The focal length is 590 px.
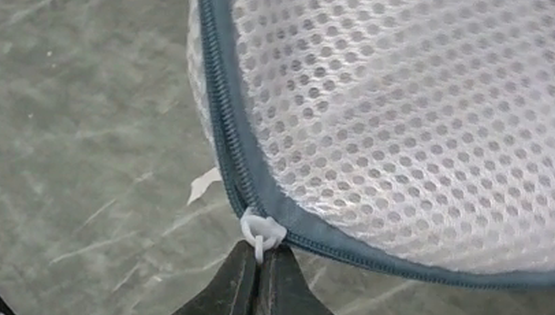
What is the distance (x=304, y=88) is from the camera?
0.14m

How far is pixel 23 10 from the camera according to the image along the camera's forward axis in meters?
0.40

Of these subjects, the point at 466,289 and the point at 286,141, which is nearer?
the point at 286,141

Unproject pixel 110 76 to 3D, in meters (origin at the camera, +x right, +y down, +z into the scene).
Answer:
(-0.101, -0.049, 0.360)

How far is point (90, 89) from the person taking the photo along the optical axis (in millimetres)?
360

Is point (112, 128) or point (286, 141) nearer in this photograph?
point (286, 141)

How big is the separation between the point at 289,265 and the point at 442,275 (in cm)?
3.6

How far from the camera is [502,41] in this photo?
0.14m

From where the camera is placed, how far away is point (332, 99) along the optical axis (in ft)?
0.45

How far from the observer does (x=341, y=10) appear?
0.464ft

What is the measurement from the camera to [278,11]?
0.461ft

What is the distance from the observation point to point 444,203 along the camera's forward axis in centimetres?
13.4

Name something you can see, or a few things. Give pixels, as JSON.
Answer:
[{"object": "mesh laundry bag", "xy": [518, 62]}]

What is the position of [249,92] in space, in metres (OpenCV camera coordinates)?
(-0.006, -0.015, 0.138)

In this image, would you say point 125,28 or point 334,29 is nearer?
point 334,29

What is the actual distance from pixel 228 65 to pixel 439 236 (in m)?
0.06

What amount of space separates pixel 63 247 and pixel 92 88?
99 mm

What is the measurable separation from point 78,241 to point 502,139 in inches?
9.64
